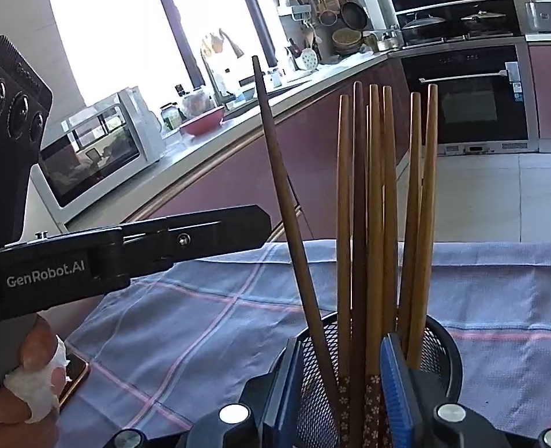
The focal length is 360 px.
Operator: Which is closer to the camera if you compare the point at (147,21) and the point at (400,385)? Answer in a sentence.
Robot: Of the point at (147,21) and the point at (400,385), the one in front from the camera's view is the point at (400,385).
Operator: Which one is farther, camera-wise: the point at (493,0) or the point at (70,245)? Answer in a sentence.
Robot: Between the point at (70,245) and the point at (493,0), the one that lies farther from the camera is the point at (493,0).
Operator: What distance is the point at (147,278) from the camera at? Answer in centimetres. Answer in a sentence.
Robot: The range from the camera to the point at (147,278) is 52.2 cm.
Operator: Please compute the straight-line distance between the point at (70,245) and the point at (147,21). Answer in centimetres. Reply in plain English.
Robot: Straight-line distance, the point at (70,245) to the point at (147,21): 186.5 cm.
